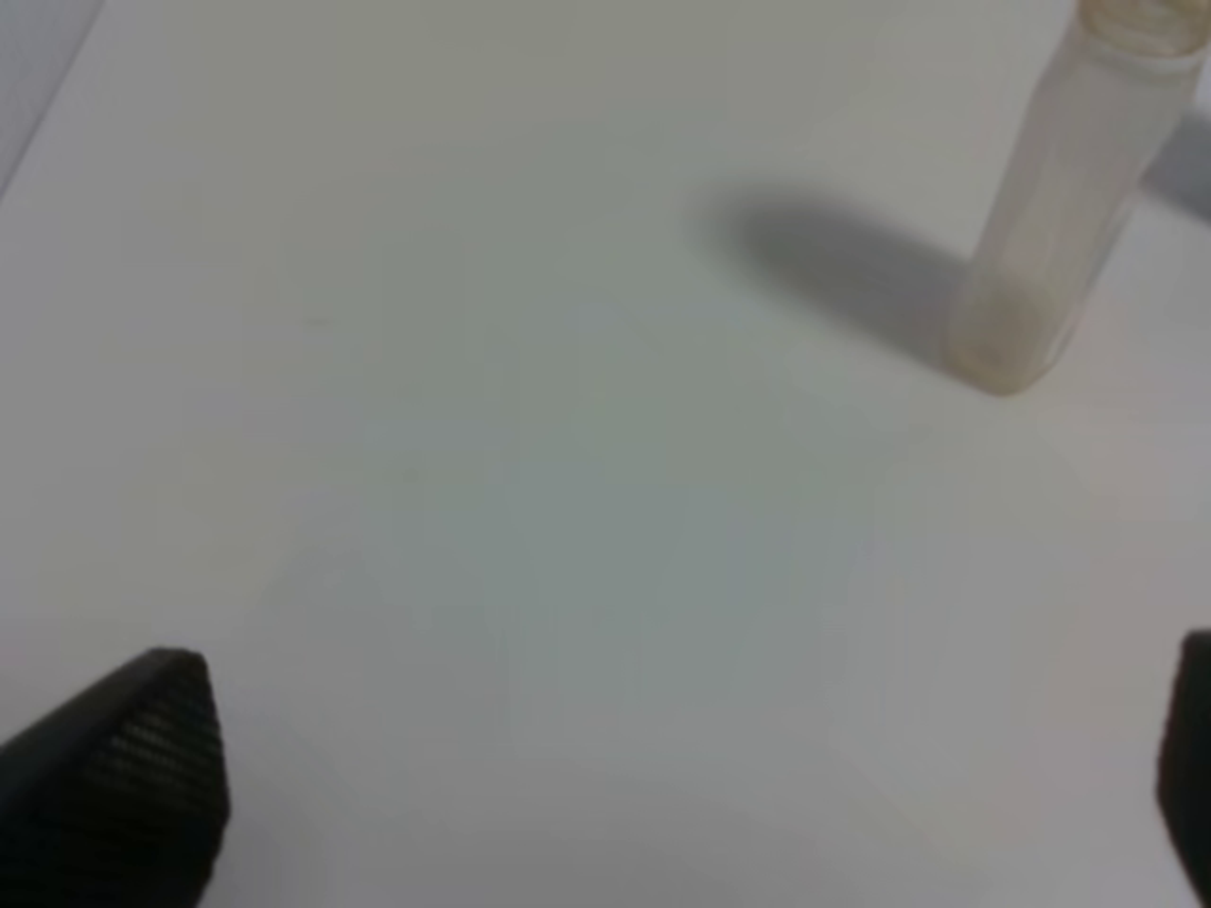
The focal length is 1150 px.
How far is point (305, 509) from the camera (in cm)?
36.1
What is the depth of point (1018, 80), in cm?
52.2
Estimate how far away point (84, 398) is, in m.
0.39
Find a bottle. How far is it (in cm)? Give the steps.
Location: (1060, 210)
Edge pixels: (1012, 154), (1128, 210)
Span in the image = √((1128 − 1012)² + (210 − 154)²) = 129 px
Real span ≈ 3.9 cm
Depth = focal length × real span ÷ span in the image = 1150 × 3.9 ÷ 129 = 34.8 cm
